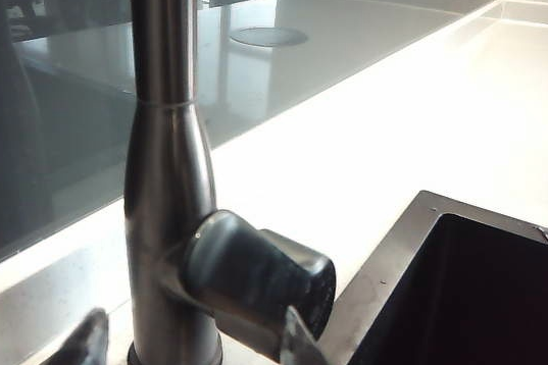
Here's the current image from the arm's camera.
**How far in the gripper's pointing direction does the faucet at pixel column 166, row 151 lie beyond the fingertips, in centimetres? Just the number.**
9.0

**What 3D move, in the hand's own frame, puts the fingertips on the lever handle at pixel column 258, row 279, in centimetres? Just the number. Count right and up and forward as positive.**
[1.5, -4.1, 5.4]

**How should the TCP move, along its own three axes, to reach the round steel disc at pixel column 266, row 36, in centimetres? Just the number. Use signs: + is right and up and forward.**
[2.8, -3.0, 31.6]

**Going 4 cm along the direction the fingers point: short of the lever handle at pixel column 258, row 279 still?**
Yes

